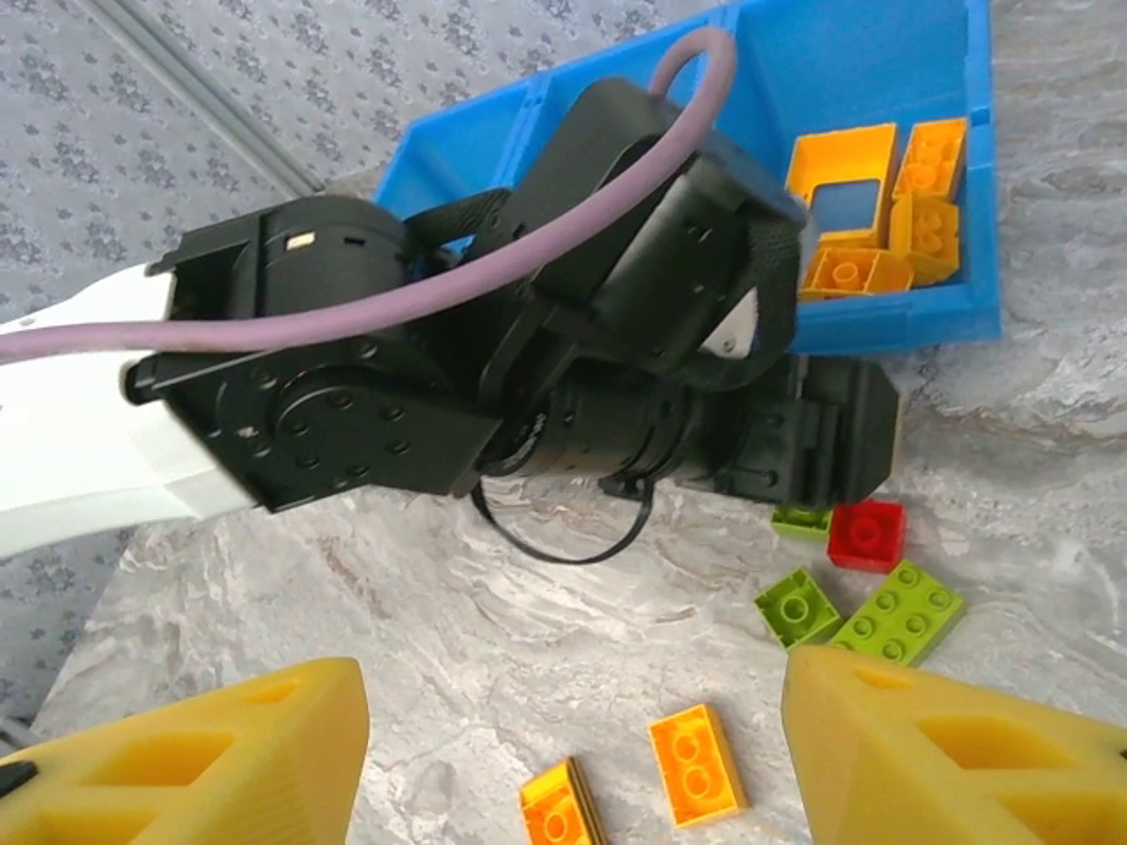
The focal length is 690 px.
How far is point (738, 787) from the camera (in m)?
0.32
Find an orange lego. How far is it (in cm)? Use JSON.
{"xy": [691, 747], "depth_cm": 33.6}
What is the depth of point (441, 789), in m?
0.41
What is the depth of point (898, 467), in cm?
37.1
